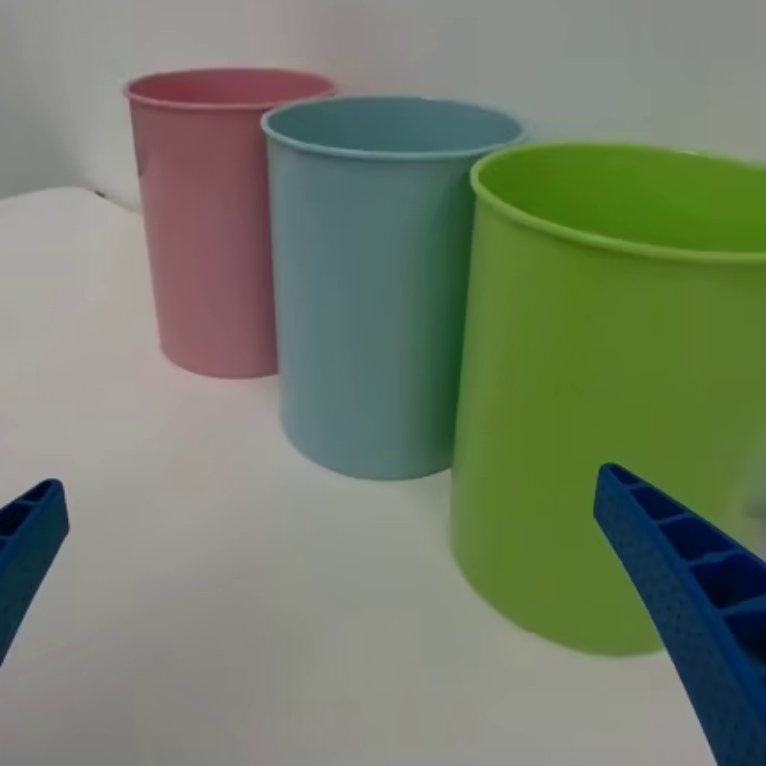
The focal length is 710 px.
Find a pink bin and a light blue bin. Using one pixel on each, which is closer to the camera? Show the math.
Pink bin: pixel (200, 157), depth ~ 49.3 cm
Light blue bin: pixel (371, 229), depth ~ 39.2 cm
Compare the depths: 39.2 < 49.3
Closer: light blue bin
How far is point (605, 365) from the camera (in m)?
0.284
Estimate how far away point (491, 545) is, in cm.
36.7
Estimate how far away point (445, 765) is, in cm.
30.3
